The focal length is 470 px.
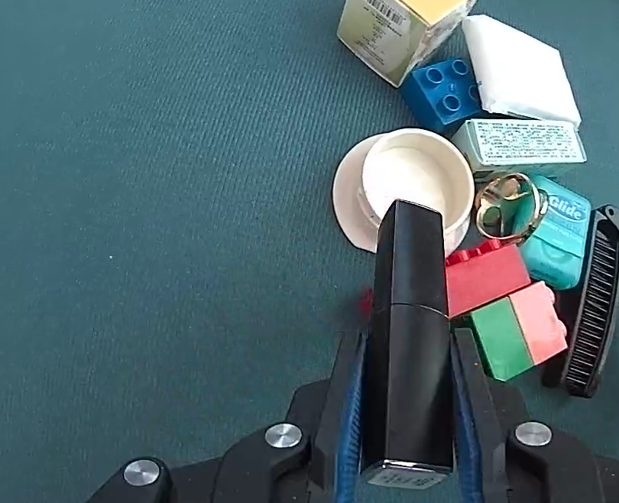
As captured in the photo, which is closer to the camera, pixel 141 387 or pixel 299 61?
pixel 141 387

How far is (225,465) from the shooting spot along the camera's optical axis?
0.232 ft

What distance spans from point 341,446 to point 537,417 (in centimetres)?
16.0

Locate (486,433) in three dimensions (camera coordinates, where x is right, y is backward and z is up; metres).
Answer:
(0.029, -0.073, -0.032)

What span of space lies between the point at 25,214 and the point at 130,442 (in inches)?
4.30

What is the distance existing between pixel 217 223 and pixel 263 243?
2.1 centimetres

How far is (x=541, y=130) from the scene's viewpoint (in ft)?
0.649

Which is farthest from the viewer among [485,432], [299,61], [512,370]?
[299,61]

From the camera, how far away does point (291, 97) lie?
0.214 metres

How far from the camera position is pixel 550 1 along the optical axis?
25.4 centimetres

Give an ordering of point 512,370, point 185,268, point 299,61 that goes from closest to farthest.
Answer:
point 512,370 < point 185,268 < point 299,61

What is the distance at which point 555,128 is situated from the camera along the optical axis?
0.655ft

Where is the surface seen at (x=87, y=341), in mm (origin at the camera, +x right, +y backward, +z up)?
(-95, -180, -38)

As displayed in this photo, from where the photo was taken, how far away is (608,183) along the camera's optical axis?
22.5 cm

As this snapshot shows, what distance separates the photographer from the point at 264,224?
199 millimetres

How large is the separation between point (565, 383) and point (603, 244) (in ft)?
0.244

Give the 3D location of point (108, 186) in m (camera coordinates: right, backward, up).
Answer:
(-0.091, -0.195, 0.027)

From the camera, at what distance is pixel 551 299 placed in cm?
17.7

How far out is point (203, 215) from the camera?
197mm

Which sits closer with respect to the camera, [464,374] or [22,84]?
[464,374]

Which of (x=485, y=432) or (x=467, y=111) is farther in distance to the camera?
(x=467, y=111)

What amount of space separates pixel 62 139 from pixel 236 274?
10.8cm
